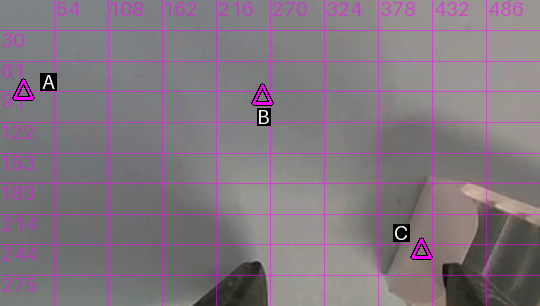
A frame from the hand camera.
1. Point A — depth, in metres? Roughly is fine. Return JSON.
{"estimate_m": 0.13}
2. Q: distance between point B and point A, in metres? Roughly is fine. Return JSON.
{"estimate_m": 0.05}
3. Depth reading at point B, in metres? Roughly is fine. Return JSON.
{"estimate_m": 0.14}
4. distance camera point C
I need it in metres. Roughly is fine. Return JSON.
{"estimate_m": 0.16}
